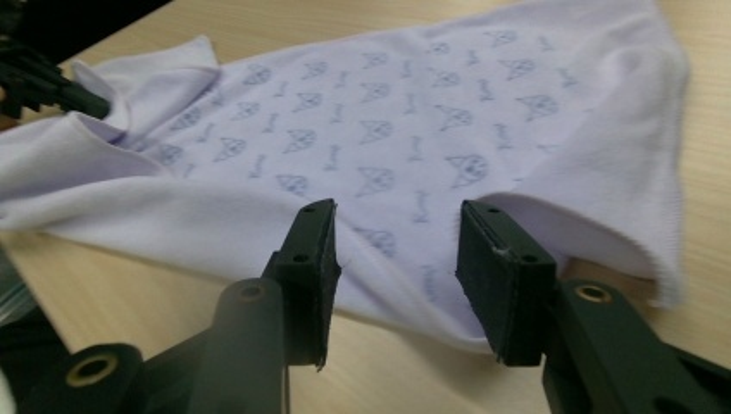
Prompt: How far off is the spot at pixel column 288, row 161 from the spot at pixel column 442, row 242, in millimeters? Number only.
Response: 140

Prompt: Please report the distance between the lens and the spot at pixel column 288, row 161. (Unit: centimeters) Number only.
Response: 29.3

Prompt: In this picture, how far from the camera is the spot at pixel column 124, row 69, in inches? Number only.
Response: 18.0

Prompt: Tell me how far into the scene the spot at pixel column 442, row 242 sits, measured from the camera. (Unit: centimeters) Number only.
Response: 21.9

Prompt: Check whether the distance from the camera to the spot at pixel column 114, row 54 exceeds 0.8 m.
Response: Nope.

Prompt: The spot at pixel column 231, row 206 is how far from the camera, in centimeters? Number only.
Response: 24.1

